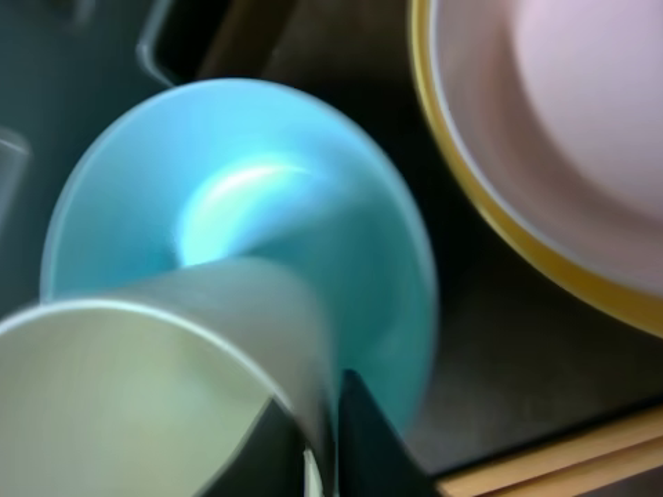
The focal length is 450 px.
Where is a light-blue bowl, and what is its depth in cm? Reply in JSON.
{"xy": [231, 171], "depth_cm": 15.7}
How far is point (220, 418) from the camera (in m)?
0.119
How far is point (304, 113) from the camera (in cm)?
12.3
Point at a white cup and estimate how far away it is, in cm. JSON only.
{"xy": [100, 401], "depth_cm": 10.6}
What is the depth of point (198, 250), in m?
0.168
